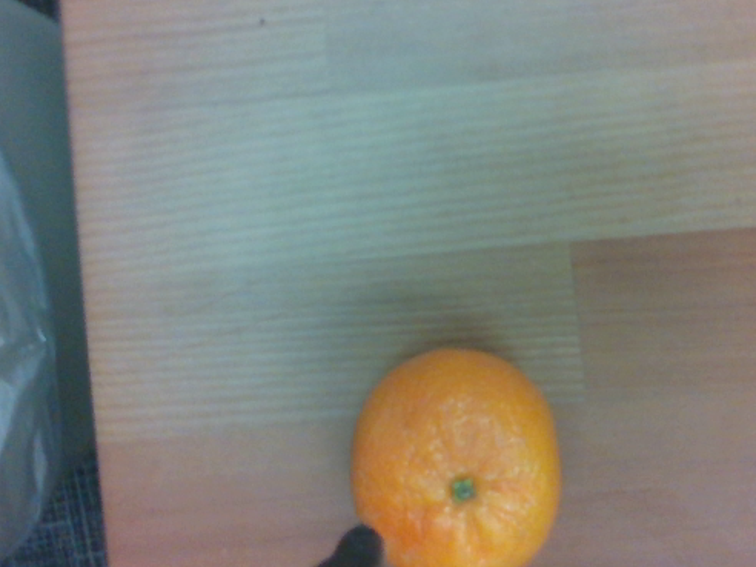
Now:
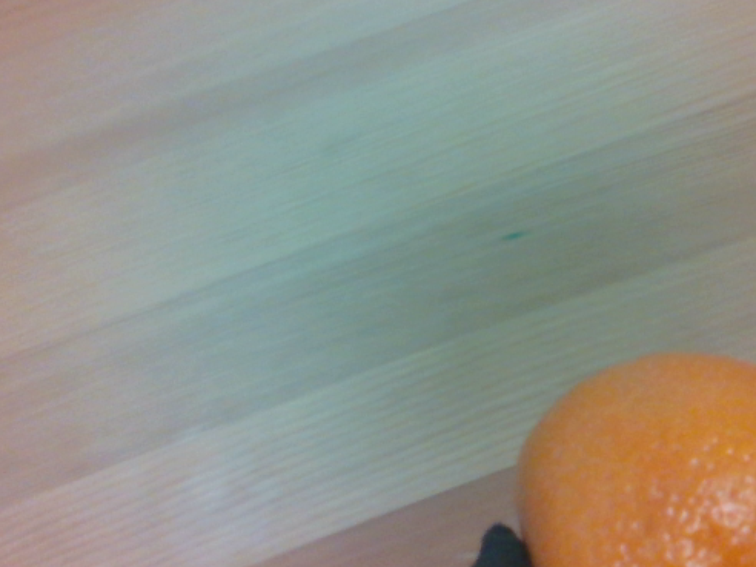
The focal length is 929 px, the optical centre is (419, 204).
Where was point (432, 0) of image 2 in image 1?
out of view
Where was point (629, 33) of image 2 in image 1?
out of view
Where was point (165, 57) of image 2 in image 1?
out of view
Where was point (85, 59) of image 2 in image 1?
out of view
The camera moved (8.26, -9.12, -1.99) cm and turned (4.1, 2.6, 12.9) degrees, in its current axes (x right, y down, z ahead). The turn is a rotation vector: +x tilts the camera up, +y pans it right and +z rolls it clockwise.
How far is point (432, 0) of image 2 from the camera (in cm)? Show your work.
Match in image 1: out of view, so can't triangulate
Depth by eye ≈ 30.8 cm
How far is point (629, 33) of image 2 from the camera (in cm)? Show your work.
Match in image 1: out of view, so can't triangulate
Depth by eye ≈ 30.5 cm
